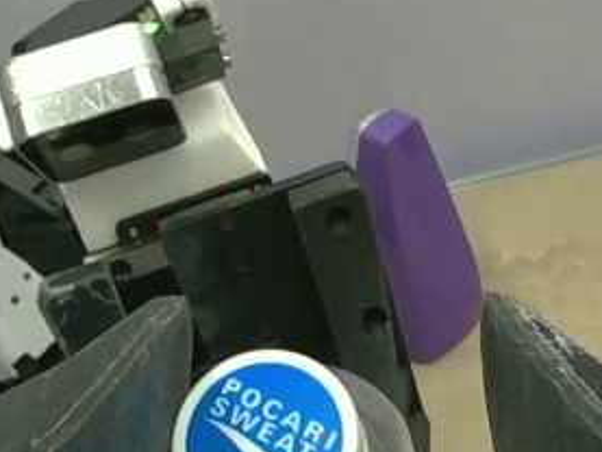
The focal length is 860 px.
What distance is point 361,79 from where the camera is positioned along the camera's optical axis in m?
0.820

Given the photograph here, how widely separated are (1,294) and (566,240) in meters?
0.478

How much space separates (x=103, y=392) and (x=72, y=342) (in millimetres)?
150

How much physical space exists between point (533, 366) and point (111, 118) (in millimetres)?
145

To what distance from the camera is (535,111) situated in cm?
86.8

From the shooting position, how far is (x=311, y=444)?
132 mm

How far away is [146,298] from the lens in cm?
25.9

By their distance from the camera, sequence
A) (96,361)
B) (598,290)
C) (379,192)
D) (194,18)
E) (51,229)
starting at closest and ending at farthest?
(96,361) → (194,18) → (51,229) → (379,192) → (598,290)

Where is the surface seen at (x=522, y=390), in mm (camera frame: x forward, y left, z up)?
(114, -30, -22)

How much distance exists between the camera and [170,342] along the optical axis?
0.440ft

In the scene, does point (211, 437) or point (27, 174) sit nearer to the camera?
point (211, 437)

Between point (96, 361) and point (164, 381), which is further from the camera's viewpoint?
point (164, 381)

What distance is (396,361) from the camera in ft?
0.819

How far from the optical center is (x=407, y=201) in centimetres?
61.2

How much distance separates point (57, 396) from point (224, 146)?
0.539ft

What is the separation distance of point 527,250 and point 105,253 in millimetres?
564

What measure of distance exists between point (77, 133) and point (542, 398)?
15.5 cm

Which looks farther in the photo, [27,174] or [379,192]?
[379,192]

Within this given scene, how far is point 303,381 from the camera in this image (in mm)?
137

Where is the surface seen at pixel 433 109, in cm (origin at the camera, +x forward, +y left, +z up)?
(85.2, -13.3, 11.7)

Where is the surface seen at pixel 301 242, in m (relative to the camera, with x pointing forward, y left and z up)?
(0.253, 0.000, -0.005)

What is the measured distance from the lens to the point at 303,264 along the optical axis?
0.258m

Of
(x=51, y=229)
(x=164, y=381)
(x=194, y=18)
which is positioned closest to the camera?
(x=164, y=381)
